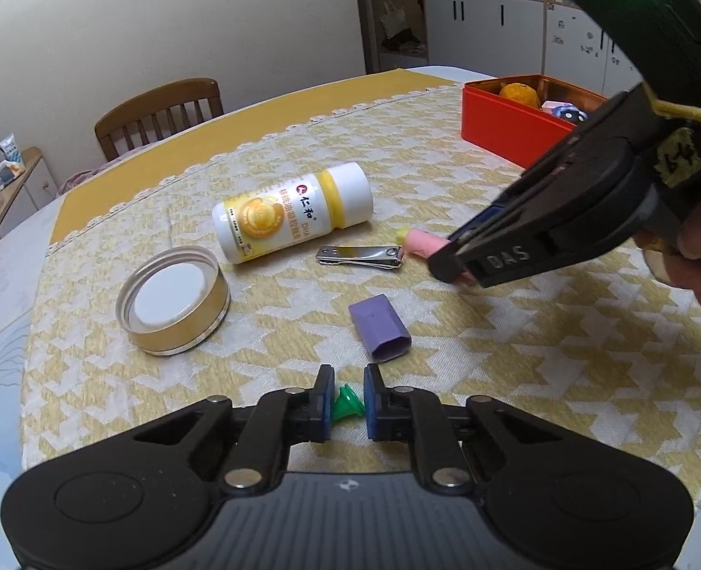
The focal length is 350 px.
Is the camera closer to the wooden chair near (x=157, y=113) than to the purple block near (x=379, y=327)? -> no
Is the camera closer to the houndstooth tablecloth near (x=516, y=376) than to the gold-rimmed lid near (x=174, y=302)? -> yes
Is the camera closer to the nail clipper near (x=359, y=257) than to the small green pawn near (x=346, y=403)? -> no
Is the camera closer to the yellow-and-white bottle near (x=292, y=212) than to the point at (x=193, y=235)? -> yes
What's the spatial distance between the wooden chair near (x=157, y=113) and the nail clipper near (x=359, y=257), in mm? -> 1079
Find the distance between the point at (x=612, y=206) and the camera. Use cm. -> 7.4
